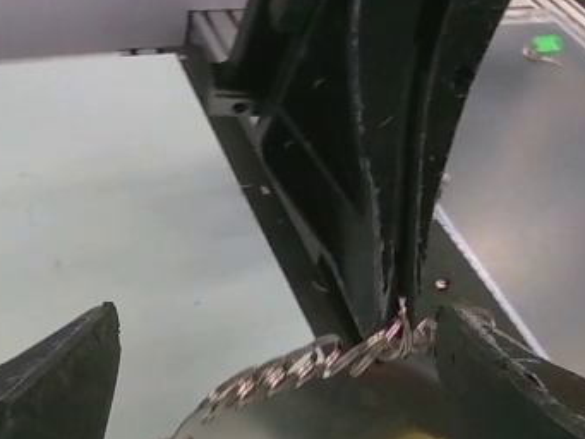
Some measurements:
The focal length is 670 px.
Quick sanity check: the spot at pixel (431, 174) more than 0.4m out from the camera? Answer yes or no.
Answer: No
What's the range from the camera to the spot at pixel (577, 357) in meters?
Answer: 0.515m
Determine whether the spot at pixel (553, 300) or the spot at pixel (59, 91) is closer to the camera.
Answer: The spot at pixel (553, 300)
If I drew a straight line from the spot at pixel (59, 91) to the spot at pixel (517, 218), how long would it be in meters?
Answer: 0.451m
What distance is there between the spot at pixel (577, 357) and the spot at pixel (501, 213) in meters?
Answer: 0.158m
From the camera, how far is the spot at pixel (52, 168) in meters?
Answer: 0.567m
